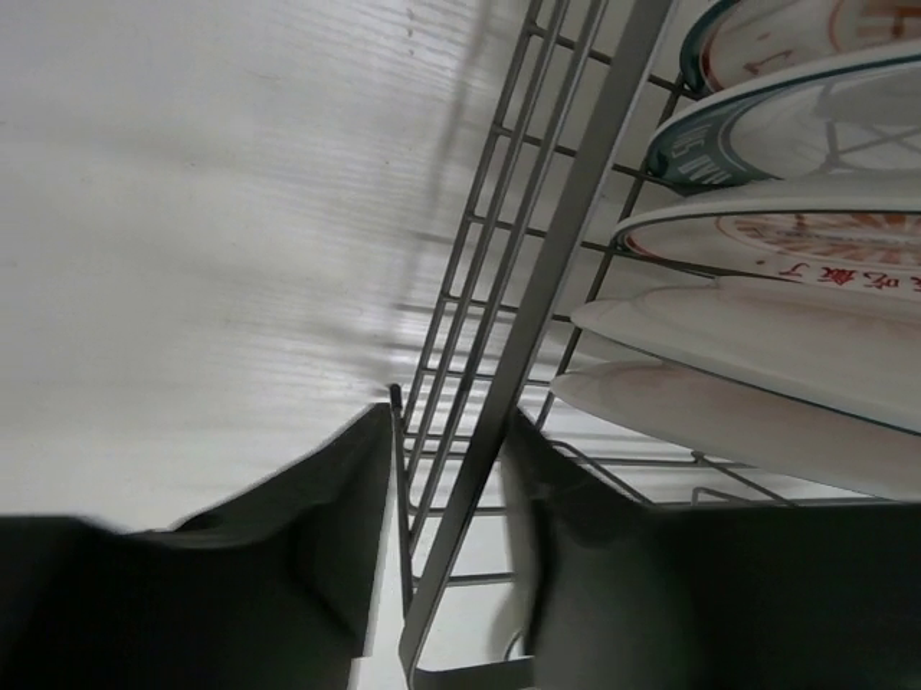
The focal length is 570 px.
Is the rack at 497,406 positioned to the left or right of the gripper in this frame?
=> right
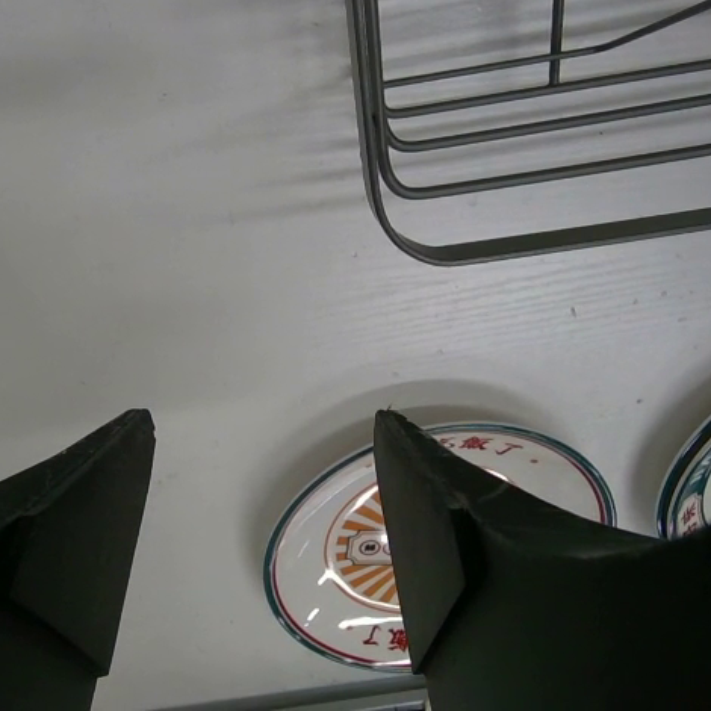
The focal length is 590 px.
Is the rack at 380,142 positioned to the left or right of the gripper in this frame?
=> right
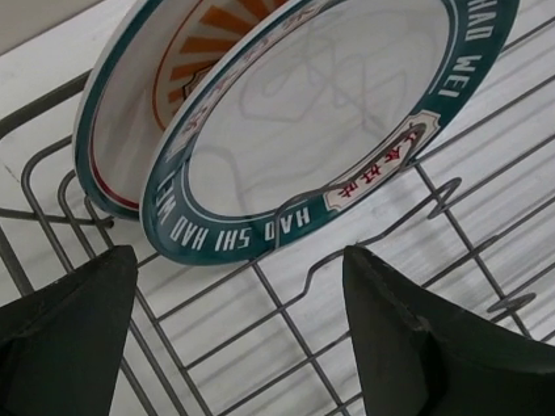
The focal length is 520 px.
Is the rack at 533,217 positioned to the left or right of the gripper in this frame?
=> right
